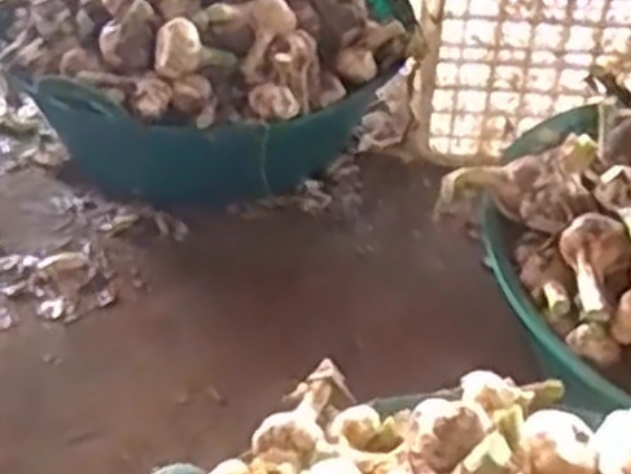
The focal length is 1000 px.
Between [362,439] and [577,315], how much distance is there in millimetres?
240

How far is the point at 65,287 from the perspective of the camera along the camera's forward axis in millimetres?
1147

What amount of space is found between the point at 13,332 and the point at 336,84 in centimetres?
45.0

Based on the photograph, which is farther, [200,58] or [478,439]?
[200,58]

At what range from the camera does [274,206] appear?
126.4cm

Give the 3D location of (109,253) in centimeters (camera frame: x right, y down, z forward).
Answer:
(-24.0, 1.8, 119.1)

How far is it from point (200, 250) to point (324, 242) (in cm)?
14.9

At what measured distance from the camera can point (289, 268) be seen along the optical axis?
3.937 feet

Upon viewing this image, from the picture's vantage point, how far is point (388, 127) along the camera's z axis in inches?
53.16

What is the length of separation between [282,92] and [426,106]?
236mm

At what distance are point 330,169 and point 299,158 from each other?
11.9 centimetres

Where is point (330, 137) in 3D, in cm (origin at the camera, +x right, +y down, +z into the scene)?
(1.7, -11.7, 117.0)

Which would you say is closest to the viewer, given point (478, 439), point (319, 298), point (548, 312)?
point (478, 439)

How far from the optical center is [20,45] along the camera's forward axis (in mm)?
1212

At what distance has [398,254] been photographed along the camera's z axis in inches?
47.29

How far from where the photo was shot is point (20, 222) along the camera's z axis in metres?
1.255

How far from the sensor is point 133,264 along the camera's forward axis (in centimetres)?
118.2

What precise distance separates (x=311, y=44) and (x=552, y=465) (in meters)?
0.655

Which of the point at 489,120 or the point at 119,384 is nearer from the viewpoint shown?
the point at 119,384

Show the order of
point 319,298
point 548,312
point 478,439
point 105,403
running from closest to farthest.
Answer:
point 478,439, point 548,312, point 105,403, point 319,298

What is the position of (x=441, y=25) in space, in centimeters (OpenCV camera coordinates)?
(15.3, -25.6, 119.7)

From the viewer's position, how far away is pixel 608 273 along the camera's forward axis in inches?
34.31
